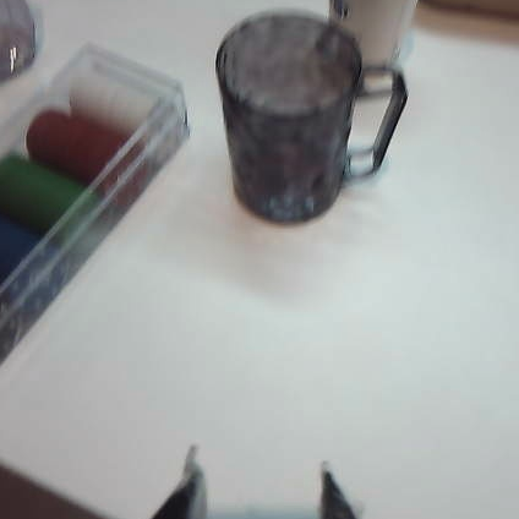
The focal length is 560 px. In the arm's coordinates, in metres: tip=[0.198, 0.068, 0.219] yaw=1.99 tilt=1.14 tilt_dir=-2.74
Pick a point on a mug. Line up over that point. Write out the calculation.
Mug: pixel (294, 76)
Spot straight below the gripper: below the picture
Offset right in the picture ≈ -0.003 m
Offset up in the picture ≈ 0.263 m
Picture right, in the arm's axes = (cos(yaw), sin(yaw)) = (cos(1.99), sin(1.99)) = (-0.407, 0.913)
Picture up, in the arm's axes = (-sin(yaw), cos(yaw)) = (-0.913, -0.407)
Move = offset right × picture right + offset up × picture up = -0.003 × (-0.407, 0.913) + 0.263 × (-0.913, -0.407) = (-0.239, -0.110) m
Goal = tip + move = (0.198, 0.068) + (-0.239, -0.110) = (-0.041, -0.042) m
Distance to move = √((-0.239)² + (-0.110)²) = 0.263 m
Lined up before moving (within 0.02 m)? 0.263 ≥ 0.02, so no
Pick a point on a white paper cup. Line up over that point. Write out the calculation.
White paper cup: pixel (372, 0)
Spot straight below the gripper: below the picture
Offset right in the picture ≈ 0.044 m
Offset up in the picture ≈ 0.314 m
Picture right, in the arm's axes = (cos(yaw), sin(yaw)) = (cos(1.99), sin(1.99)) = (-0.407, 0.913)
Picture up, in the arm's axes = (-sin(yaw), cos(yaw)) = (-0.913, -0.407)
Move = offset right × picture right + offset up × picture up = 0.044 × (-0.407, 0.913) + 0.314 × (-0.913, -0.407) = (-0.305, -0.088) m
Goal = tip + move = (0.198, 0.068) + (-0.305, -0.088) = (-0.107, -0.020) m
Distance to move = √((-0.305)² + (-0.088)²) = 0.317 m
Lined up before moving (within 0.02 m)? 0.317 ≥ 0.02, so no
